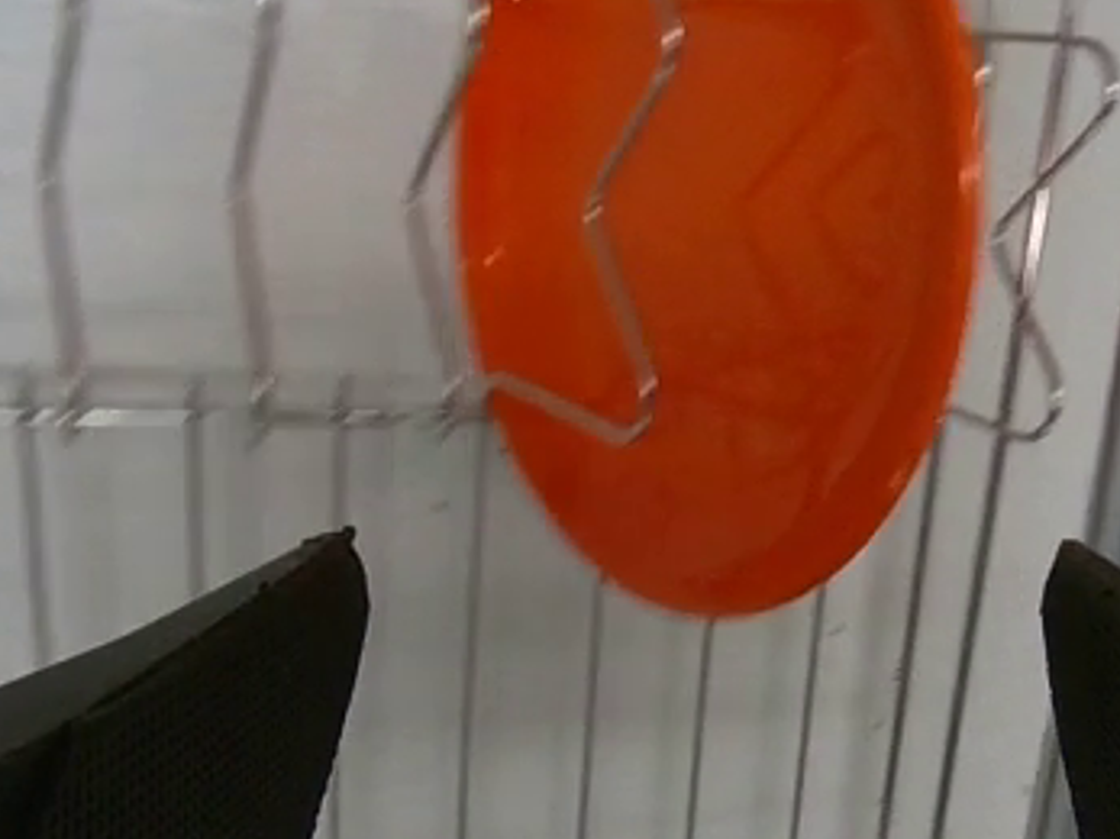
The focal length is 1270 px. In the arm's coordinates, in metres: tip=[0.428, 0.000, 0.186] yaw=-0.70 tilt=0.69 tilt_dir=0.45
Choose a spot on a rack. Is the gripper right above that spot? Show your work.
Rack: at (40, 411)
Spot straight below the gripper: (531, 355)
Gap right in the picture ≈ -0.102 m
Gap up in the picture ≈ -0.015 m
Picture right, in the arm's axes = (cos(yaw), sin(yaw)) = (cos(-0.70), sin(-0.70)) = (0.765, -0.644)
Picture up, in the arm's axes = (-sin(yaw), cos(yaw)) = (0.644, 0.765)
Move = gap right · picture right + gap up · picture up = -0.102 · (0.765, -0.644) + (-0.015) · (0.644, 0.765) = (-0.088, 0.054) m
Target = tip + move = (0.428, 0.000) + (-0.088, 0.054) = (0.340, 0.054) m
Length of the move = √((-0.088)² + 0.054²) = 0.103 m
Lined up (within 0.02 m)? 0.103 ≥ 0.02, so no
